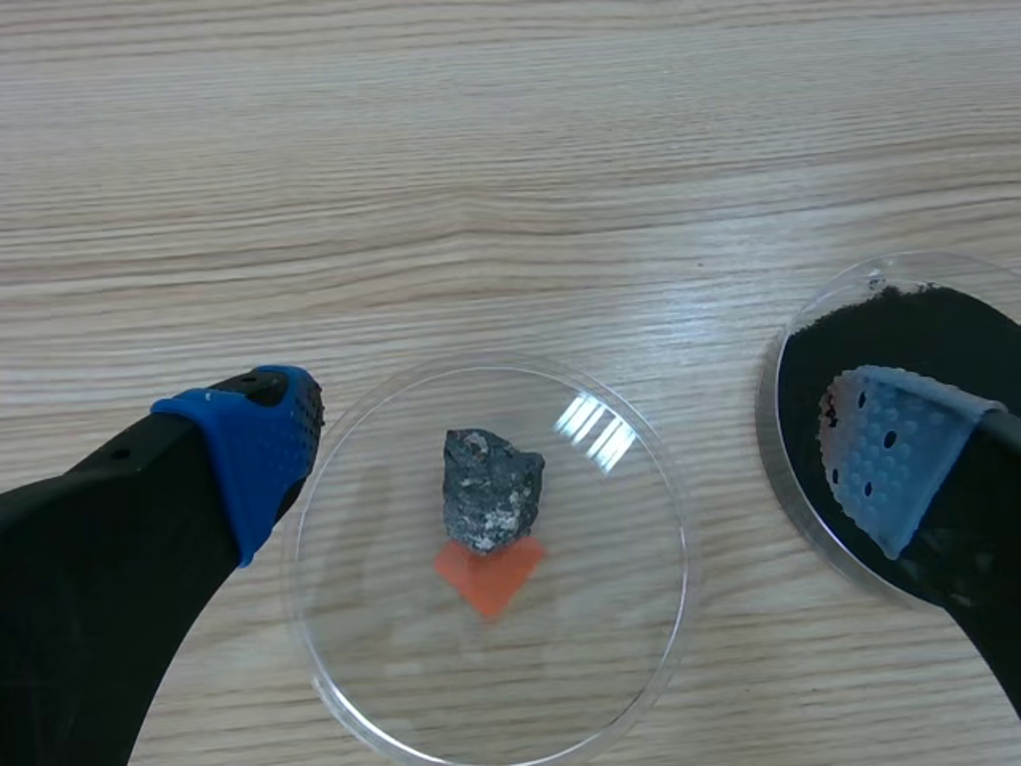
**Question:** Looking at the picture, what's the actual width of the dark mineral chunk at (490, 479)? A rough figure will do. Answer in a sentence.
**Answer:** The dark mineral chunk at (490, 479) is approximately 2 cm in width.

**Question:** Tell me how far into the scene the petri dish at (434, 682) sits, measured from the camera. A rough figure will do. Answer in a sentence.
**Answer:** From the viewpoint of this photo, the petri dish at (434, 682) is 14 cm away.

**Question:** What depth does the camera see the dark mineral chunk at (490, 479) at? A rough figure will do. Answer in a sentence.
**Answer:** The range from the camera to the dark mineral chunk at (490, 479) is 14 cm.

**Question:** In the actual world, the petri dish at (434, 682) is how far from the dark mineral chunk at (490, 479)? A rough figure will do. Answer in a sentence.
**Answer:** The vector from the petri dish at (434, 682) to the dark mineral chunk at (490, 479) has a length of 5 cm.

